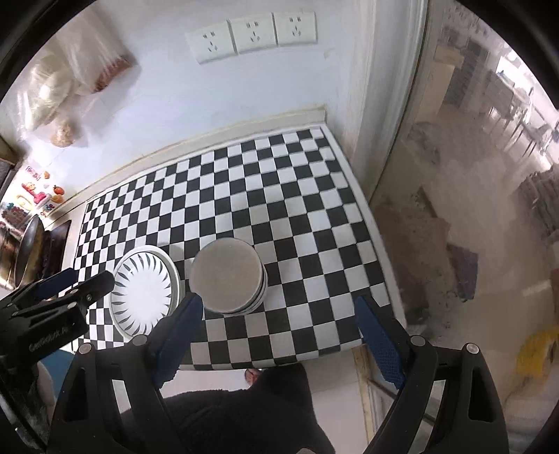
[request] What distance separates point 127,269 from the camera? Roughly is fine.
[reply] It's 406 millimetres away.
[request] Determine whether point 350,251 or point 406,343 is closer to the camera.
[reply] That would be point 406,343.
[request] Seen from the camera, which is farther off, point 331,138 or point 442,254?
[reply] Point 331,138 is the more distant one.
[request] Estimate how far from the lens point 184,136 is. Roughly is fine.
[reply] It's roughly 529 millimetres from the lens.
[request] How far from the camera would you say point 180,167 is? Roughly is fine.
[reply] Somewhere near 551 millimetres.
